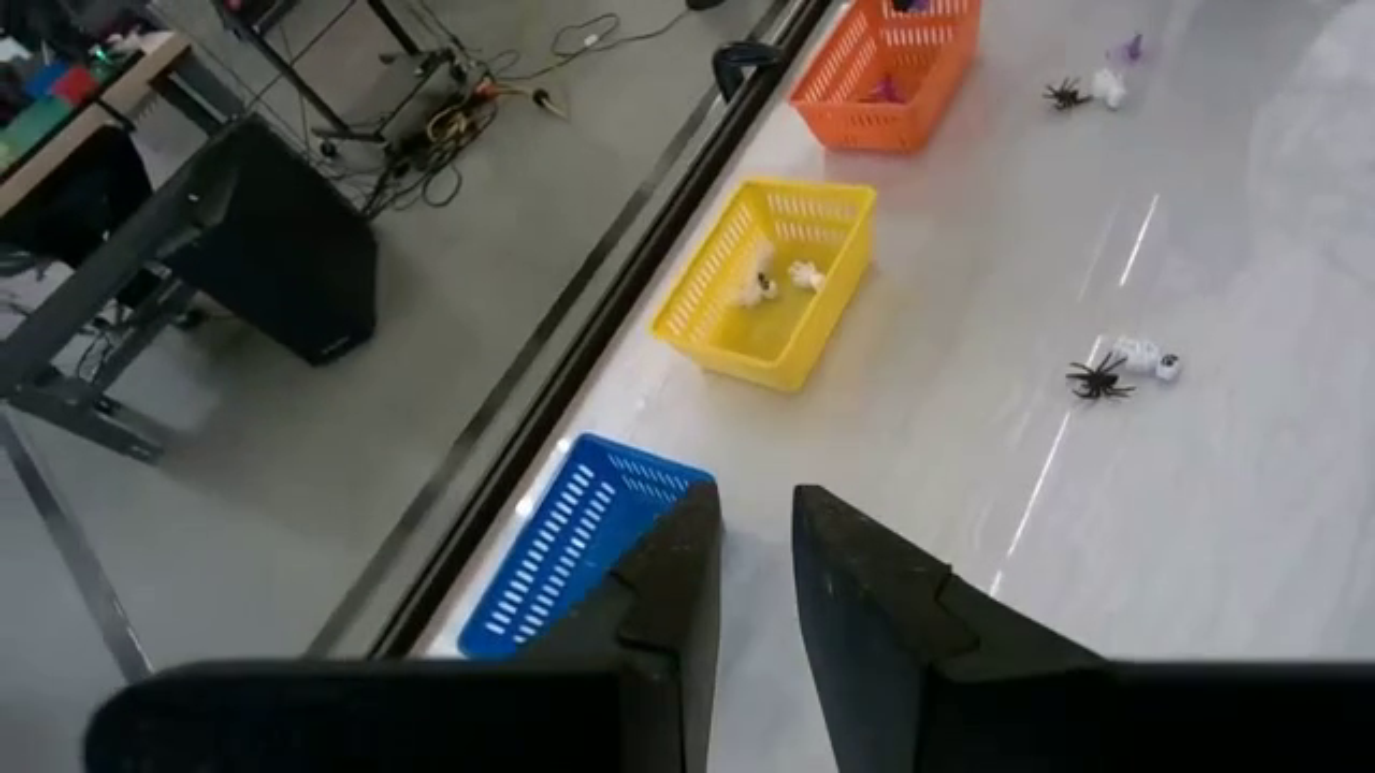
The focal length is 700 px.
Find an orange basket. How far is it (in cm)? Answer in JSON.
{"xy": [886, 71], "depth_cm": 61.7}
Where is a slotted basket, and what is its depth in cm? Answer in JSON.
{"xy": [617, 484], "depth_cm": 47.9}
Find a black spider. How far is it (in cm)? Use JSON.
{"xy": [1101, 378], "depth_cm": 39.4}
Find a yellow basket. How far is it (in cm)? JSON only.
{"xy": [804, 222], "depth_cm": 52.9}
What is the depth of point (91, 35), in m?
2.473
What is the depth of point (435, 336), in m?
2.233
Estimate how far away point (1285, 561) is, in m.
0.316
